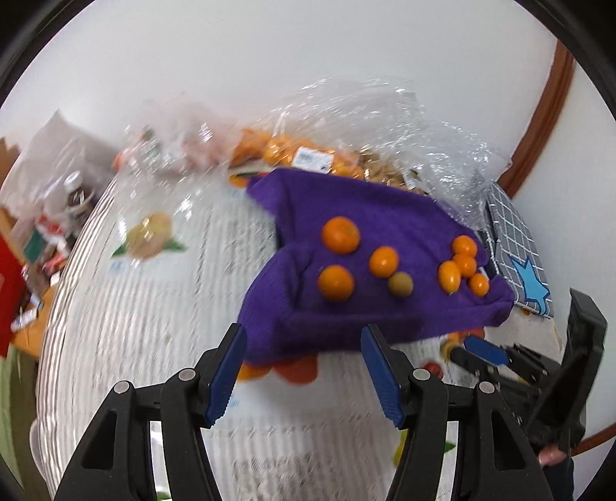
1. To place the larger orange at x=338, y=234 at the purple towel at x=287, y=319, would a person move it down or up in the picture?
down
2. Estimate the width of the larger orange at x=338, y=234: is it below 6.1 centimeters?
Yes
